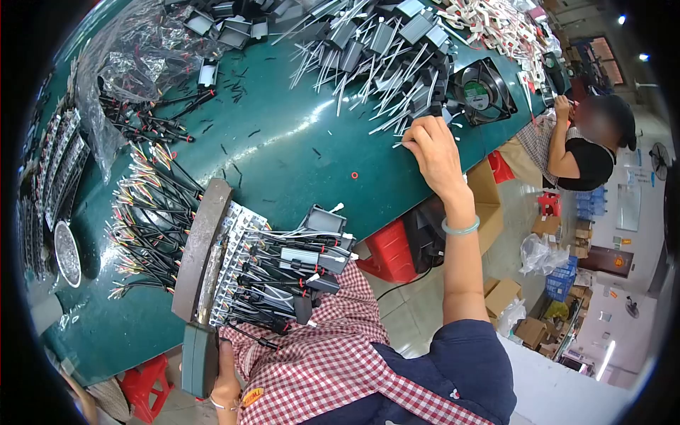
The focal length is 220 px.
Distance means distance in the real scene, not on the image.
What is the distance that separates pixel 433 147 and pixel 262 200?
0.830ft

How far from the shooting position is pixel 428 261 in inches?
25.47

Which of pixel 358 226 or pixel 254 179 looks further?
pixel 358 226

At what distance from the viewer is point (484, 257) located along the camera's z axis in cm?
147.4

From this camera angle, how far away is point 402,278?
640mm

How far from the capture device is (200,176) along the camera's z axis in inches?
9.98

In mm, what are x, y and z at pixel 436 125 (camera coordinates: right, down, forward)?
(135, -134, 294)

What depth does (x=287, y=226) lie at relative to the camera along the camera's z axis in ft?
0.973

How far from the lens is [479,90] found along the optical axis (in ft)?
1.001

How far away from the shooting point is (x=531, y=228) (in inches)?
67.39

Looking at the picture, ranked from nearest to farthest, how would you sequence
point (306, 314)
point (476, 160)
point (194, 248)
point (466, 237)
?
point (194, 248), point (306, 314), point (466, 237), point (476, 160)

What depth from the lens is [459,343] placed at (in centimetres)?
22.0

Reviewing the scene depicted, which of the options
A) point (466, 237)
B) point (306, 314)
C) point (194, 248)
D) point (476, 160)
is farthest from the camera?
point (476, 160)

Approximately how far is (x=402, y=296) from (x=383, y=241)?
785mm

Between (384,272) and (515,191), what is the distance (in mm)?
1784

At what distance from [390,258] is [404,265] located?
0.057m

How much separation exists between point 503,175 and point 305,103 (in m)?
1.083

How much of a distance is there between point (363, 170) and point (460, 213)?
0.563ft

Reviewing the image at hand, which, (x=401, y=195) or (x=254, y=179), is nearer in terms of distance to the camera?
(x=254, y=179)

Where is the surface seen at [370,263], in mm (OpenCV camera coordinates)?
(81, 174, 752)

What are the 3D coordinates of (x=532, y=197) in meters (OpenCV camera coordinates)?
(1.965, -0.170, 1.699)

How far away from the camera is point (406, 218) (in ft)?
1.979

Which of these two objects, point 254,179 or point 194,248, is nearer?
point 194,248
